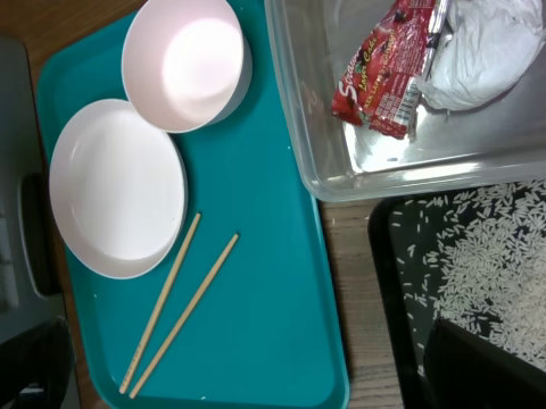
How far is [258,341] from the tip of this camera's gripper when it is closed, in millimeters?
274

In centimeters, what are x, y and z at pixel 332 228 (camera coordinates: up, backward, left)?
(-2.1, -31.5, -5.0)

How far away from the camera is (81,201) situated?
1.358ft

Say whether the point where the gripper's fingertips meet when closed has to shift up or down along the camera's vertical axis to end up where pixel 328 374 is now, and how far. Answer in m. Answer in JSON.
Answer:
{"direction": "down", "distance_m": 0.116}

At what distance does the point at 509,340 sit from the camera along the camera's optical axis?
27.4 cm

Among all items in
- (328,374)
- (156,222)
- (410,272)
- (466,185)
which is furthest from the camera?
(156,222)

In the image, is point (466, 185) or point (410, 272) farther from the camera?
point (410, 272)

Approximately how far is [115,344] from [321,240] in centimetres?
28.4

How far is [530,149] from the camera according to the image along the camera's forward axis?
26.3 centimetres

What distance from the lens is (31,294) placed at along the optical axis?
412 millimetres

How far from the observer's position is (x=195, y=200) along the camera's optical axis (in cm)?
36.4

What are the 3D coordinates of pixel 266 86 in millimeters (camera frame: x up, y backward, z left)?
(104, -327, 6)

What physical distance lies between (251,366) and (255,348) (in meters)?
0.020

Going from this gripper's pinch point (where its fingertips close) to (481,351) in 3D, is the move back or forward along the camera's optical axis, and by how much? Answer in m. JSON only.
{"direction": "back", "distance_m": 0.018}

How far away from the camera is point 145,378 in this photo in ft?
1.328

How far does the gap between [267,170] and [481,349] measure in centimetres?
26.7

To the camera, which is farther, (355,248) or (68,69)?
(68,69)

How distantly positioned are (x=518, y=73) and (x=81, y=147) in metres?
0.397

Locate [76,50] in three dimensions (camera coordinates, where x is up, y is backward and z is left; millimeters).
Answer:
(168, -384, 213)

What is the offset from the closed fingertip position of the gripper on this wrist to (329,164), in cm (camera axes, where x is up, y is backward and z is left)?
(6.6, -19.5, -5.0)

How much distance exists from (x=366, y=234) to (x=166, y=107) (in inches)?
8.41

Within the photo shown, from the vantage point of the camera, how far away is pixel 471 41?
233 millimetres

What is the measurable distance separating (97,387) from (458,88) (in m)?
0.471

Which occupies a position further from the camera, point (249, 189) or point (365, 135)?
point (249, 189)

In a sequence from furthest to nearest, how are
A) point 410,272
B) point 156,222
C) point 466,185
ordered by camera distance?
point 156,222, point 410,272, point 466,185

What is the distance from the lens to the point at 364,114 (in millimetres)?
278

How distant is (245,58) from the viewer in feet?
1.009
